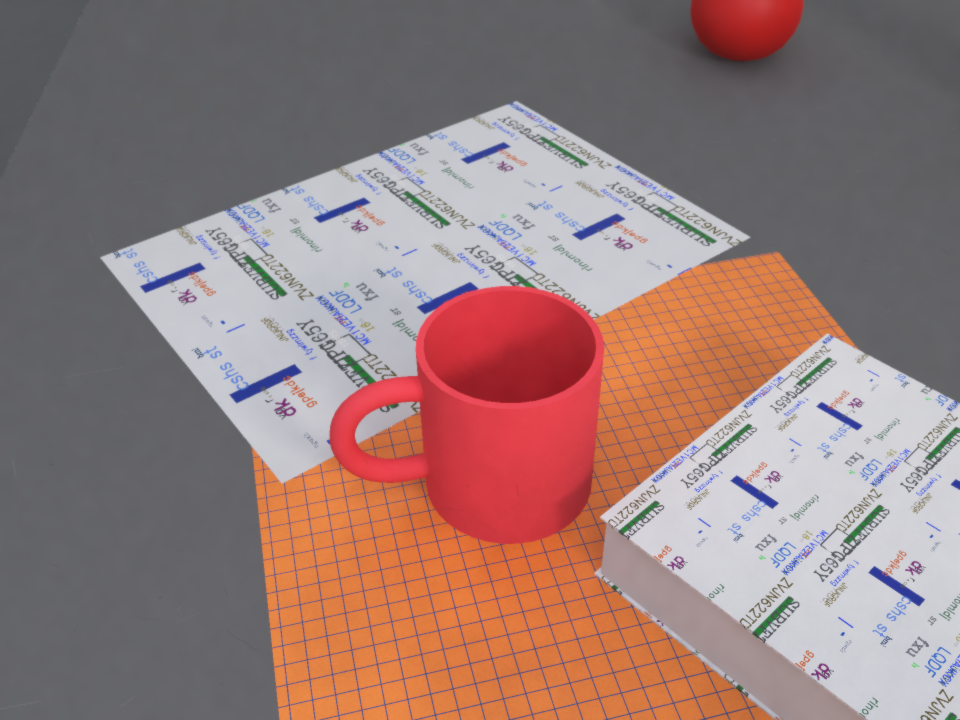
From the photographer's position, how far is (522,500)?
14.78 inches

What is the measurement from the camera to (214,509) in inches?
16.09

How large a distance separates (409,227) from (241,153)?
143 mm

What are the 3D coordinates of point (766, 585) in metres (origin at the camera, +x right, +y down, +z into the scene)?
(0.098, 0.077, 0.334)

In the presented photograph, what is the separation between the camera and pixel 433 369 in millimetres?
393

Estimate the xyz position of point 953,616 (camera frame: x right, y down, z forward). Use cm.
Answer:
(15.7, 8.5, 32.4)

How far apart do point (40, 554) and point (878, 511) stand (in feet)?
1.065

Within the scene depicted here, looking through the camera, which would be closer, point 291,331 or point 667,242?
point 291,331

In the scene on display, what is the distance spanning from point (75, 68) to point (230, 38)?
11.7 cm

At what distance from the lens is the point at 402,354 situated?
0.479 meters

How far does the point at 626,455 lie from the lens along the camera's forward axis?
0.428 m

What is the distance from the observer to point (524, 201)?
0.581 metres

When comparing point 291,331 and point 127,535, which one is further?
point 291,331

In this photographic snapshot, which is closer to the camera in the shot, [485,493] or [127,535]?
[485,493]

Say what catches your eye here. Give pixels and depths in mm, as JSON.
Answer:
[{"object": "mug", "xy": [487, 444], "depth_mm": 356}]

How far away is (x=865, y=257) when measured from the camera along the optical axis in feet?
1.754

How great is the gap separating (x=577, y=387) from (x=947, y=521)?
0.143 m

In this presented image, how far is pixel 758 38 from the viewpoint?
2.229 ft
